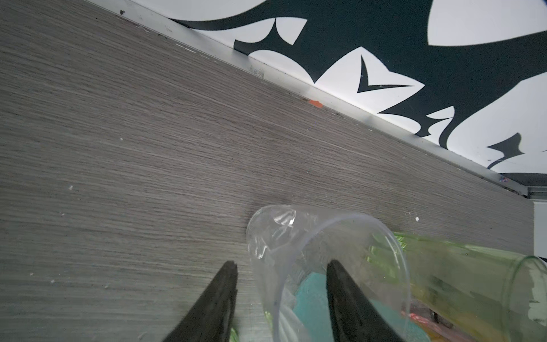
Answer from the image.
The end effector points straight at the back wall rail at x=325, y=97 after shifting 6.9 centimeters right and 4.3 centimeters up.
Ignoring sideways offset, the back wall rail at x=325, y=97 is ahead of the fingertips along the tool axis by 22.6 centimeters.
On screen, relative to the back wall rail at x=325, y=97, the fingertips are lower.
